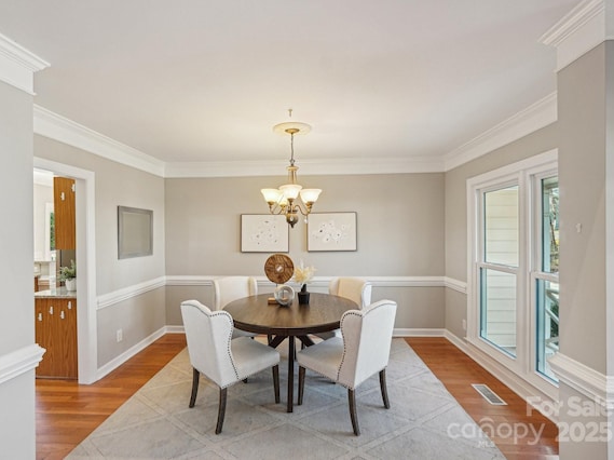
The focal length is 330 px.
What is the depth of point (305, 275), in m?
3.205
